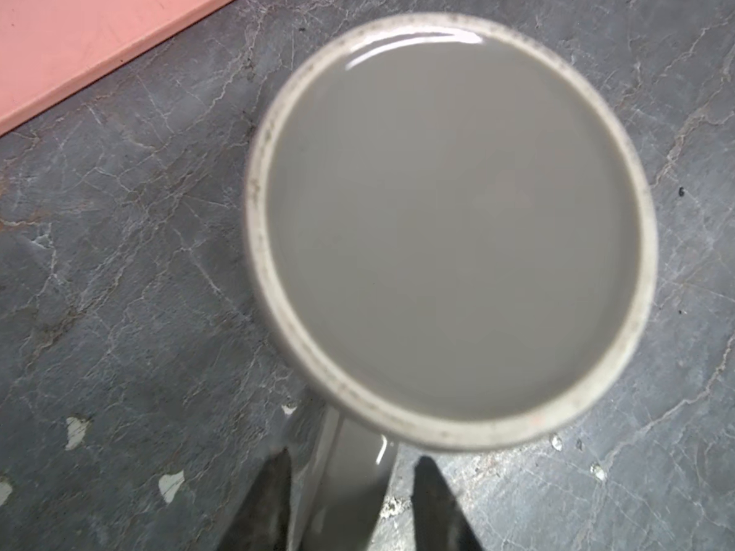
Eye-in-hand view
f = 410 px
* **closer to camera (point (727, 224) vs point (136, 395)):** point (136, 395)
* **closer to camera (point (148, 495) vs point (678, 504)):** point (148, 495)
* **camera range to point (226, 420) (mm):** 167
* **point (113, 176) distance to camera (mm):** 174
